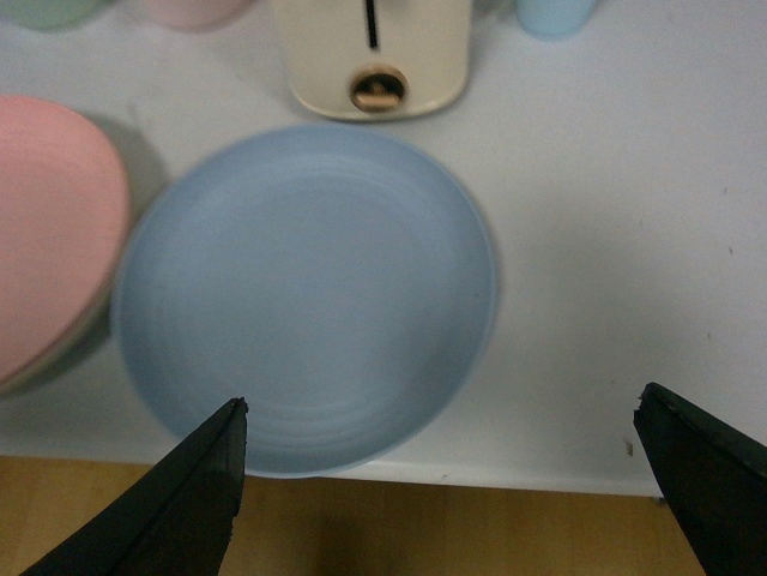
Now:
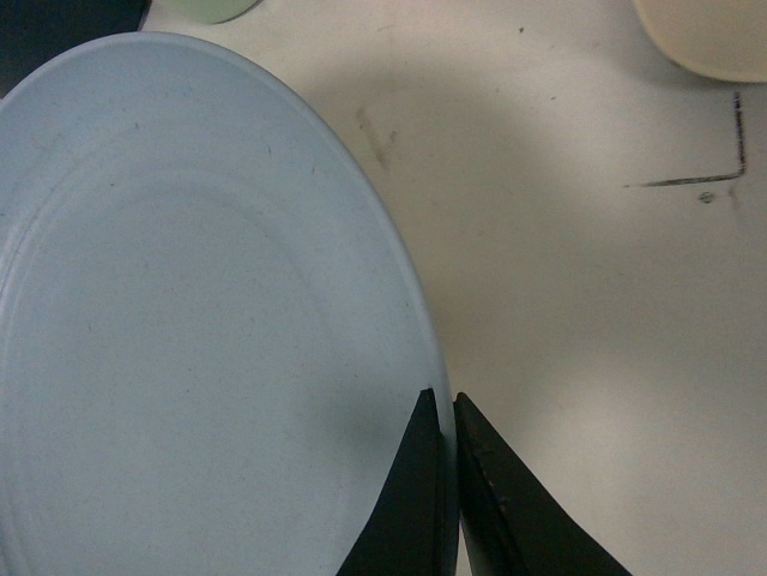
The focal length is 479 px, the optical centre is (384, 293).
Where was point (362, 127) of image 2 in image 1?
[130, 117]
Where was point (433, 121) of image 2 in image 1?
[175, 121]
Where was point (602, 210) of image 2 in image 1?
[256, 179]
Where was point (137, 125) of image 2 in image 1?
out of view
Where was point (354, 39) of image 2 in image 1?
[138, 66]
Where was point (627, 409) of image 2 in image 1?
[243, 279]
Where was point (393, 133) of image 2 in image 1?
[149, 124]
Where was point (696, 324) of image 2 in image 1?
[287, 238]
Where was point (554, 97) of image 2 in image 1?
[247, 120]
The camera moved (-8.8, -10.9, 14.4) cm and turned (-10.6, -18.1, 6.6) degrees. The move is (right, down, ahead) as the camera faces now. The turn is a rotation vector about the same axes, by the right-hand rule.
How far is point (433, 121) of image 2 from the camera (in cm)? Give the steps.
Same point in image 1: (175, 121)
Lens distortion: small
Corrected for the turn = (175, 121) rotated by (10.6, 18.1, -6.6) degrees = (306, 51)
Parallax in x = 306 − 433 = -127 px
Pixels from centre = 306 − 384 = -78 px
Depth = (focal length × move right − pixels from centre × move ahead) / parallax = (479 × (-8.8) − (-78) × 14.4) / (-127) = (-4215.2 − (-1123.2)) / (-127) = -3092 / (-127) = 24.3 cm
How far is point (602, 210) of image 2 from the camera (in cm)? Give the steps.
Same point in image 1: (256, 179)
Lens distortion: small
Corrected for the turn = (256, 179) rotated by (10.6, 18.1, -6.6) degrees = (390, 93)
Parallax in x = 390 − 602 = -212 px
Pixels from centre = 390 − 384 = 6 px
Depth = (focal length × move right − pixels from centre × move ahead) / parallax = (479 × (-8.8) − 6 × 14.4) / (-212) = (-4215.2 − 86.4) / (-212) = -4301.6 / (-212) = 20.3 cm
